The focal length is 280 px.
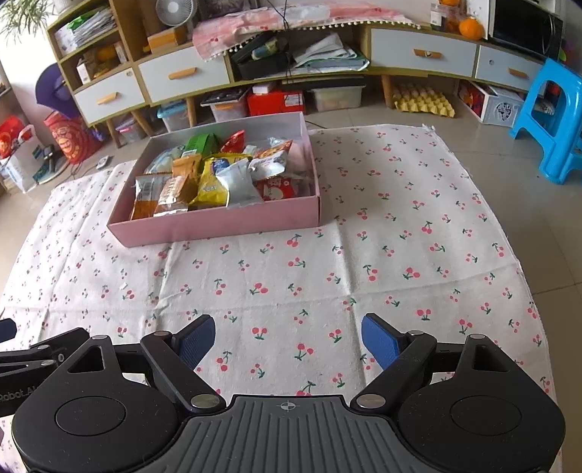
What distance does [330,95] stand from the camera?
1066mm

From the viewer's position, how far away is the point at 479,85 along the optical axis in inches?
37.73

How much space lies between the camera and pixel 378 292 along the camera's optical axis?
0.829ft

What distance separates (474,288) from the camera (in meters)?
0.24

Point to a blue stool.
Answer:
(553, 117)

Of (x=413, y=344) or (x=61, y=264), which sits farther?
(x=61, y=264)

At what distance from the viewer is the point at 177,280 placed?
285 mm

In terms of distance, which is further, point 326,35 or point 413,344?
point 326,35

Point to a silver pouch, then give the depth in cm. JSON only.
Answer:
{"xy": [236, 182], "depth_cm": 27.8}

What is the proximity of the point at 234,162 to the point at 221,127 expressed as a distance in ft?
0.42

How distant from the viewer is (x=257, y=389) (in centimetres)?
20.8

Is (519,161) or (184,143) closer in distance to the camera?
(184,143)

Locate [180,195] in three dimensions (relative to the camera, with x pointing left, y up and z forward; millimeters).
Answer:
(118, 45, 285)

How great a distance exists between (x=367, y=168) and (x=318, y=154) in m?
0.07

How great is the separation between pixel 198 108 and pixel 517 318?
1.34m

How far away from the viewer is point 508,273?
9.05 inches

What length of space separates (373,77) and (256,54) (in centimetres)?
52.1

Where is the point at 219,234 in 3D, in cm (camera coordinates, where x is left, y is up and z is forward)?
(8.1, 0.2, 31.4)

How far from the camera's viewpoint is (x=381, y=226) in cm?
30.2
